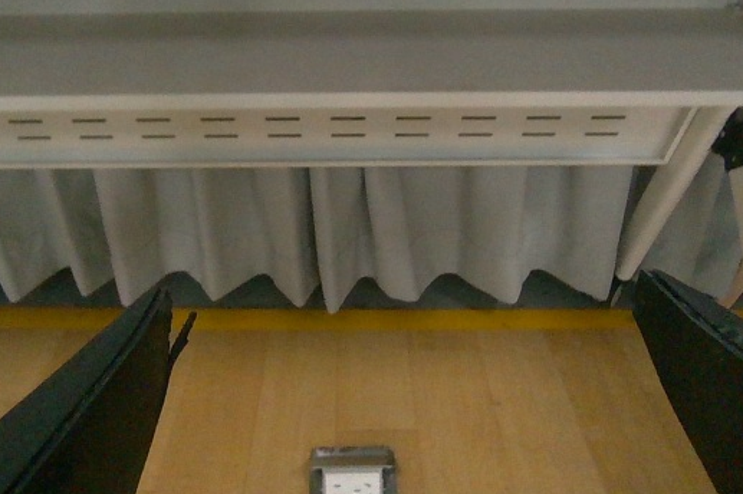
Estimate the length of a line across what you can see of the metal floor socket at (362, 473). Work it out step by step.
True size: about 10.9 cm
Opposite edges: (311, 473), (394, 473)
Size in the image = 394 - 311 = 83 px
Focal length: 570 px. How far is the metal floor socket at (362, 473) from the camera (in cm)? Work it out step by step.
Depth = focal length * true size / size in the image = 570 * 10.9 / 83 = 74.9 cm
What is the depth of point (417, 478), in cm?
76.7
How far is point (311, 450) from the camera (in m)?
0.798
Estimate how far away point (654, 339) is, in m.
0.095
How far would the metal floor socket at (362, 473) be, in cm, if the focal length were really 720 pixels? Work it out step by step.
Depth = focal length * true size / size in the image = 720 * 10.9 / 83 = 94.6 cm
